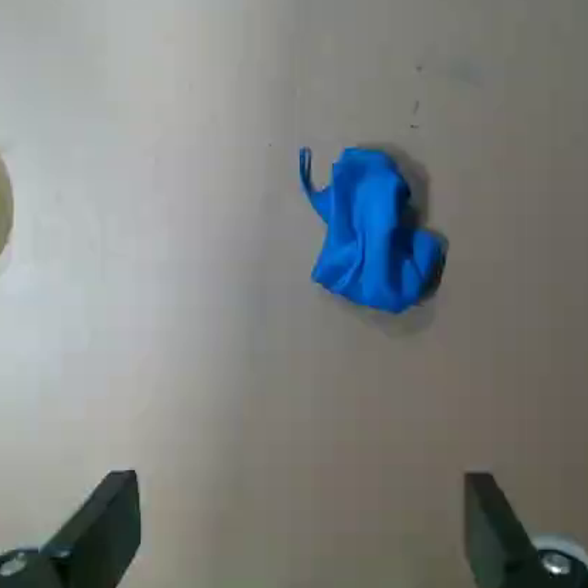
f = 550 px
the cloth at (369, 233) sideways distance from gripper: 39 mm to the right
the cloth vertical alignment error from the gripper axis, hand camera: 60 mm up
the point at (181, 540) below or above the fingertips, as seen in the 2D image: below
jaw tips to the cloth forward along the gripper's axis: 374 mm
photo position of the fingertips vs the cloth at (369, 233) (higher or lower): lower
